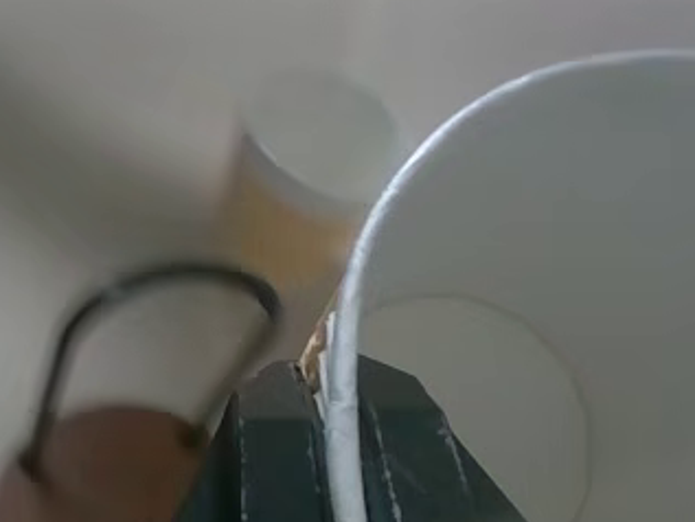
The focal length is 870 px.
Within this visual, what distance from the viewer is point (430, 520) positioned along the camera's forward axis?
6.4 cm

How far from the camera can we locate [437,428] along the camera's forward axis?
0.235 ft

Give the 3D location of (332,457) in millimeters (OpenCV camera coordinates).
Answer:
(-1, 15, 67)

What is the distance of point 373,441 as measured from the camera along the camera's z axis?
7.0 centimetres

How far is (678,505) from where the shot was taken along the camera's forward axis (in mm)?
137

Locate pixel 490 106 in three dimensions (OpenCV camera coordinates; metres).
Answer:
(0.012, -0.014, 0.080)

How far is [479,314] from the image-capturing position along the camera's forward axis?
0.467 feet

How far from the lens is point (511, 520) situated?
6.5 cm

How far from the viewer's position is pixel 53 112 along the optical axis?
1.317 feet

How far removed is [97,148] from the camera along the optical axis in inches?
15.67

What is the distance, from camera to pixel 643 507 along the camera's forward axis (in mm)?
141

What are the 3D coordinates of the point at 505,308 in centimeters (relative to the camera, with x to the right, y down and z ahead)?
(2.5, 0.8, 14.3)
